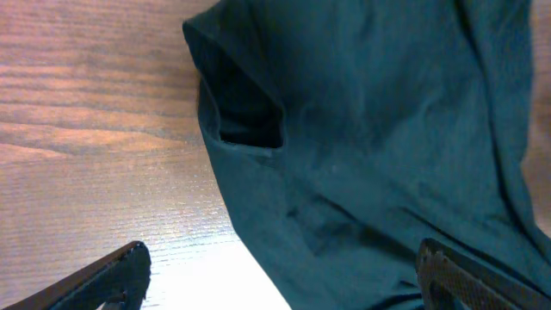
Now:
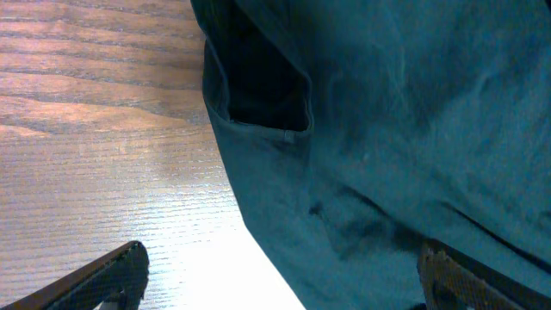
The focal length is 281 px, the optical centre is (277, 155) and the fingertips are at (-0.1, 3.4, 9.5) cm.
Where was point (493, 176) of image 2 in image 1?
[441, 184]
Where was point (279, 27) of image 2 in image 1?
[258, 68]
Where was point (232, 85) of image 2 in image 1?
[222, 113]
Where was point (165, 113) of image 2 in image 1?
[167, 136]
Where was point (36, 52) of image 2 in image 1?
[62, 89]
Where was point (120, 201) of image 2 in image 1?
[127, 210]
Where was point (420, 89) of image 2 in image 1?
[376, 115]
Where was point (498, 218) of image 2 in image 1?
[449, 220]
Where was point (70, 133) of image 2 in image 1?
[87, 153]
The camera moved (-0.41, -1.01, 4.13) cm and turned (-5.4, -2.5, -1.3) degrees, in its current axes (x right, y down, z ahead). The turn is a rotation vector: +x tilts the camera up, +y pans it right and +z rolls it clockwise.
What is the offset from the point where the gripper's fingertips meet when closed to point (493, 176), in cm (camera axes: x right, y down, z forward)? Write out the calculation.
Match in image 1: (441, 184)
Lens distortion: small
With the camera's turn undone = (441, 184) rotated by (5.4, 2.5, 1.3) degrees = (456, 162)
Parallax in x = 456 - 493 = -37 px
Pixels from centre = 456 - 277 = 179 px
Depth = (focal length × move right - pixels from centre × move ahead) / parallax = (281 × (-0.41) - 179 × 4.13) / (-37) = (-115.21 - 739.27) / (-37) = -854.48 / (-37) = 23.1 cm
Right of the camera ≈ 18.0 cm
Down from the camera ≈ 1.8 cm
From the fingertips = (right, down, depth) - fingertips = (18.0, 1.8, 23.1) - (-0.1, 3.4, 9.5) = (18.1, -1.6, 13.6) cm
Would the fingertips close on that exact spot? no
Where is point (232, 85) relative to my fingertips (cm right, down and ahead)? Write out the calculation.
Match in image 1: (222, 113)
Lens distortion: small
With the camera's turn undone = (222, 113) rotated by (5.4, 2.5, 1.3) degrees = (235, 85)
Parallax in x = 235 - 232 = 3 px, too small to triangulate
Depth by eye ≈ 19.2 cm
Right of the camera = (x - centre x) × depth / focal length = (232 - 277) × 19.2 / 281 = -3.1 cm
Down from the camera = (y - centre y) × depth / focal length = (85 - 155) × 19.2 / 281 = -4.8 cm
From the fingertips = (right, down, depth) - fingertips = (-3.1, -4.8, 19.2) - (-0.1, 3.4, 9.5) = (-3.0, -8.2, 9.7) cm
Would the fingertips close on that exact spot? no
